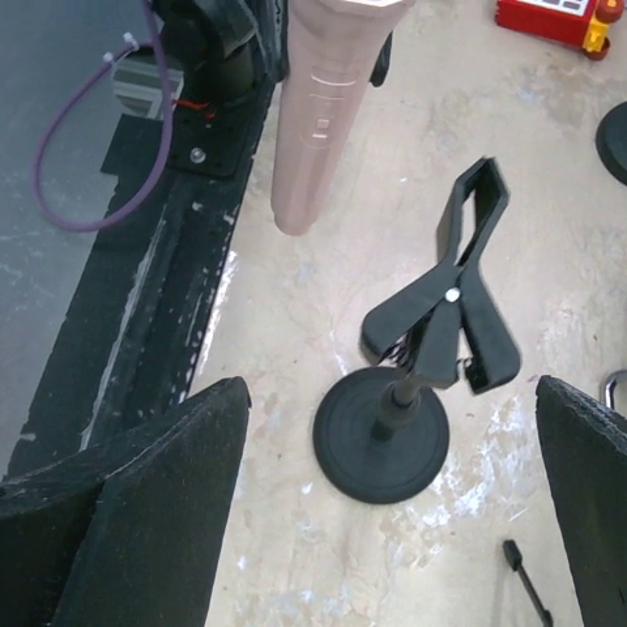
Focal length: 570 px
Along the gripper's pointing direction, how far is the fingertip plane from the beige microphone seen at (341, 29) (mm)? about 108 mm
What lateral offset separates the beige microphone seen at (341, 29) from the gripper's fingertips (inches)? 0.6 in left
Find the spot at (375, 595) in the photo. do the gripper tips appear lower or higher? higher
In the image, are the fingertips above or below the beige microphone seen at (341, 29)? below
